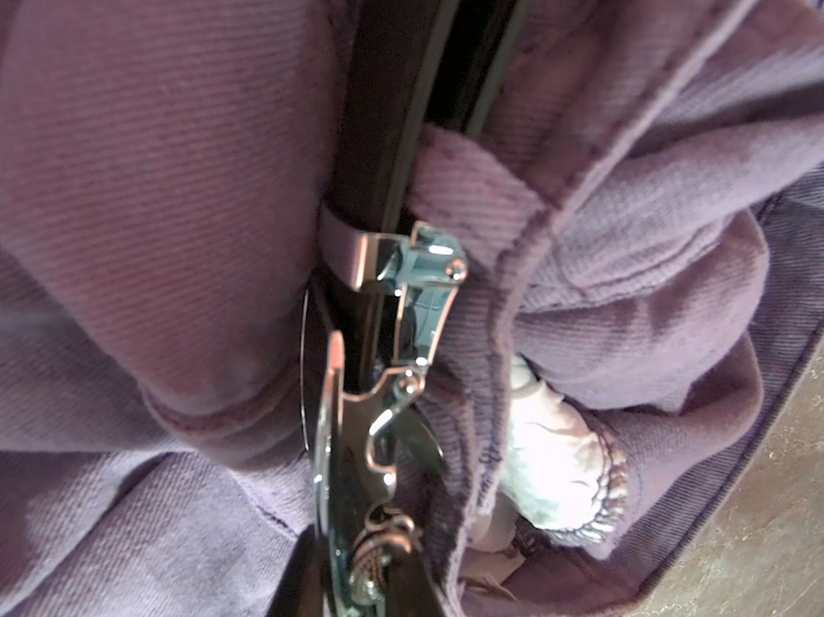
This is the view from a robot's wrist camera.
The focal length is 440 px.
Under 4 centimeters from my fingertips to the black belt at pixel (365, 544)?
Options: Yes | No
Yes
